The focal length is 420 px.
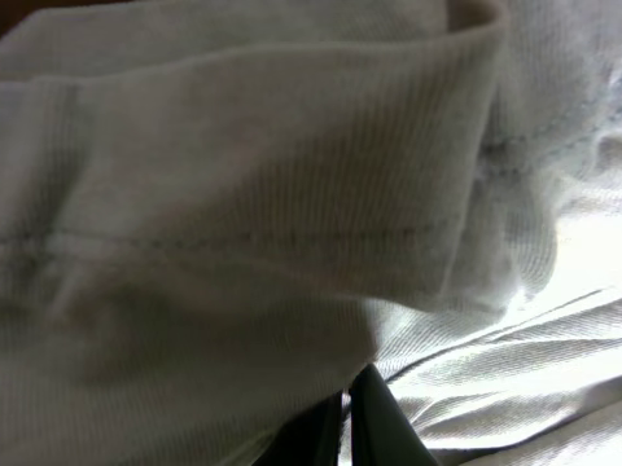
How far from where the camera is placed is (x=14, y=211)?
7.9 centimetres

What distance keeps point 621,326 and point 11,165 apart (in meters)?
0.149

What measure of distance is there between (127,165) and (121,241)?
1.4 cm

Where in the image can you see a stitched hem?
[242, 240]

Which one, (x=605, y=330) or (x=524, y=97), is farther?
(x=605, y=330)

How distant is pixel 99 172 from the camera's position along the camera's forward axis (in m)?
0.080

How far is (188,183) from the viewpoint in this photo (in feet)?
0.258

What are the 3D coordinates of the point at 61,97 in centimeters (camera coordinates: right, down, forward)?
(-4.4, -2.4, 7.7)

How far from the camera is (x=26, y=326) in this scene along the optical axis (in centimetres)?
8.5

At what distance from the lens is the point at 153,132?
7.8cm

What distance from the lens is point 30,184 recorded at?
7.8cm

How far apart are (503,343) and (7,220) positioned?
11.6 centimetres

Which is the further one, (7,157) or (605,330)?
(605,330)

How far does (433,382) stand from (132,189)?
86mm

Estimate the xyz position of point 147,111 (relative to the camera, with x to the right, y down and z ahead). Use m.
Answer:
(-0.029, -0.022, 0.078)

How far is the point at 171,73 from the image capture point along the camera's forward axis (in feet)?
0.250

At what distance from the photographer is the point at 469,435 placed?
12.2 centimetres
